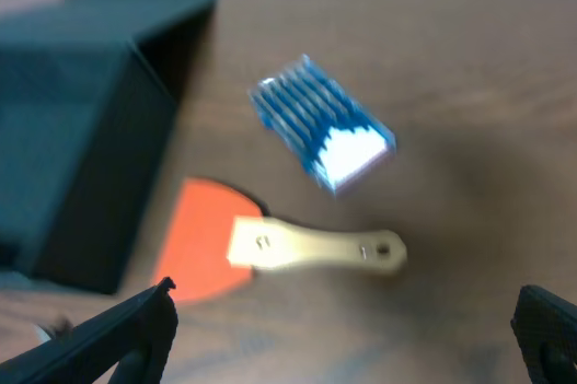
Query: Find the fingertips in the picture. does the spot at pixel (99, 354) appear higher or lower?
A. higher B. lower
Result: B.
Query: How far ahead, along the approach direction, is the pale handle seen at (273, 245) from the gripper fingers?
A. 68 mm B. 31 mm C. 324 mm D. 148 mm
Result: D.
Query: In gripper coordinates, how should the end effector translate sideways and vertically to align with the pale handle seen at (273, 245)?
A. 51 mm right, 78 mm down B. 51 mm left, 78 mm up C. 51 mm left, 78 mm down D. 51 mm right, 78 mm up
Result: C.
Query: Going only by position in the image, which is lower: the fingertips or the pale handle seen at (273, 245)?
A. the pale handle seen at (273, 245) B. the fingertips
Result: B.
